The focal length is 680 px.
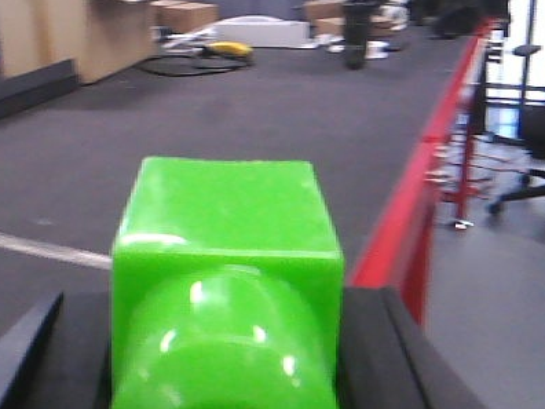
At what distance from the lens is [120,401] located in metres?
0.085

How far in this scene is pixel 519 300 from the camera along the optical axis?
84.94 inches

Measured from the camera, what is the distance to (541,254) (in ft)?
7.991

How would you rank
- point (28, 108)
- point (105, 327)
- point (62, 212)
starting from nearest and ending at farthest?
point (105, 327) → point (62, 212) → point (28, 108)

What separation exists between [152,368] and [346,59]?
5.993 ft

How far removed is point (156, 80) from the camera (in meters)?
1.774

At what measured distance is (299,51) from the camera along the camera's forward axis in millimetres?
2131

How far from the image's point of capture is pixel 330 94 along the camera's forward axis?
161.4 centimetres

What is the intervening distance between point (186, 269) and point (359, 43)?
1.783 m

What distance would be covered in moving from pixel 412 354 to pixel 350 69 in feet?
5.937

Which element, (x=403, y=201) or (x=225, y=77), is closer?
(x=403, y=201)

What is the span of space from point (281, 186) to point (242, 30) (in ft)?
6.856

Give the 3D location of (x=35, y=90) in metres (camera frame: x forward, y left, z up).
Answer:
(1.494, 0.539, 0.258)

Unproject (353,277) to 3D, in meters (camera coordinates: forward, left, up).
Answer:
(0.802, -0.091, -0.082)

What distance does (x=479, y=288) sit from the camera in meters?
2.245

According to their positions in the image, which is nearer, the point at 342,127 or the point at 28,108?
the point at 342,127

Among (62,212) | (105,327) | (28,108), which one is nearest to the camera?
(105,327)

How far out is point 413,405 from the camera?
93mm

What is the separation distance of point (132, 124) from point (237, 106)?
0.256 metres

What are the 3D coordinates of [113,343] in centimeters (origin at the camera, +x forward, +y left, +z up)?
(9.4, 2.2, -1.9)

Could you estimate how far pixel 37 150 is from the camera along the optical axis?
124.8 cm

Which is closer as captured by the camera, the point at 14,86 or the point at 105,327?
the point at 105,327

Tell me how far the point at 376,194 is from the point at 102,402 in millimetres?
1002
